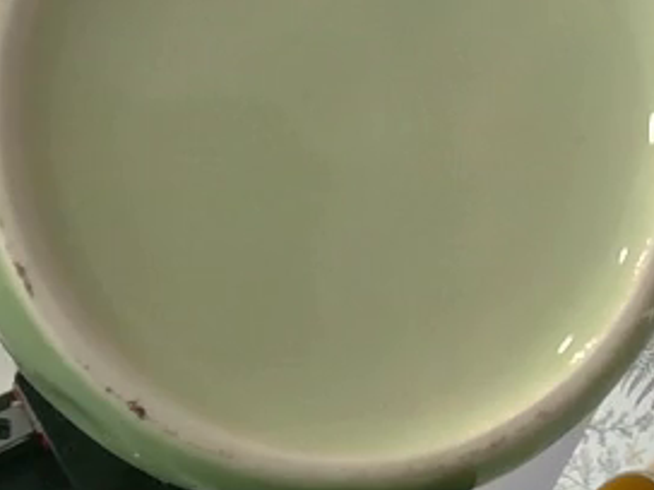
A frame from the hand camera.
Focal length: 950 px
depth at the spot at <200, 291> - 9 centimeters
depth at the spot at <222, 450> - 9 centimeters
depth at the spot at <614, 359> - 10 centimeters
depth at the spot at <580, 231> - 10 centimeters
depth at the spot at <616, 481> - 50 centimeters
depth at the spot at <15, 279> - 9 centimeters
